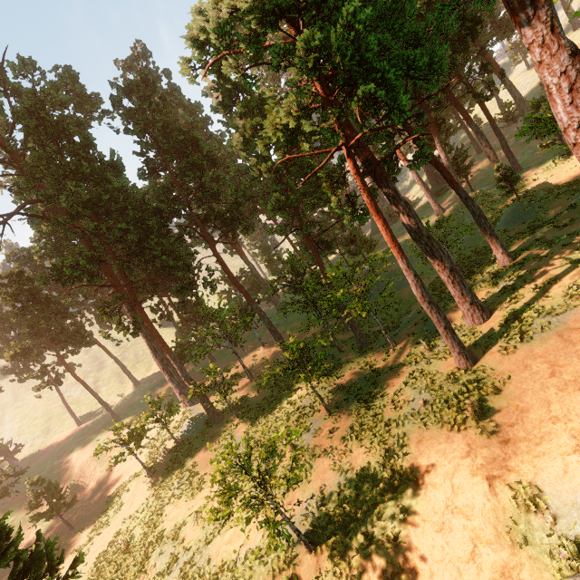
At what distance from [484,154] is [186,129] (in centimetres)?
4553

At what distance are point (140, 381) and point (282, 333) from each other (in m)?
33.6

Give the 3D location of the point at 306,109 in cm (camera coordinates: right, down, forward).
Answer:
(76, -819, 1314)

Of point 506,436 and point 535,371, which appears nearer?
point 506,436

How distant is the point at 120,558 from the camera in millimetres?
18328

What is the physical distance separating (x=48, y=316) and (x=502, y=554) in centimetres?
4588

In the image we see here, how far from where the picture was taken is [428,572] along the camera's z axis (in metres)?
8.46

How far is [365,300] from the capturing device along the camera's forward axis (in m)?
18.8

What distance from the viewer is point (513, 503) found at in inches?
333

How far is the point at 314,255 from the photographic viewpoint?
24.6m

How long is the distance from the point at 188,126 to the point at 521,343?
43292 millimetres

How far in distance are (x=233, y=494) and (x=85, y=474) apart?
113 feet

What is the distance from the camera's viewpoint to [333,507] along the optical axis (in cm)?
1202

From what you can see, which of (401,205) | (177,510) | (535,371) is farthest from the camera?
(177,510)

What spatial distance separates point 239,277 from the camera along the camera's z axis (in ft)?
196

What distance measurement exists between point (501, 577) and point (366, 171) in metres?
14.1

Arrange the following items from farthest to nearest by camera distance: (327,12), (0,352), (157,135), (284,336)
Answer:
(0,352), (284,336), (157,135), (327,12)

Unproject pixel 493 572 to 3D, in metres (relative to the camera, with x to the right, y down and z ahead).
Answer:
(5.28, 7.32, 7.52)

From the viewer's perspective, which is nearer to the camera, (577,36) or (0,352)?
(0,352)

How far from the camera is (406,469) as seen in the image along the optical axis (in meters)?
11.3

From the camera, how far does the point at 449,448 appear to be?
10891mm

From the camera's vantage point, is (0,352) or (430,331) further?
(0,352)

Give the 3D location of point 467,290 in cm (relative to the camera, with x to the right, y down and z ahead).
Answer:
(934, 2, 1529)
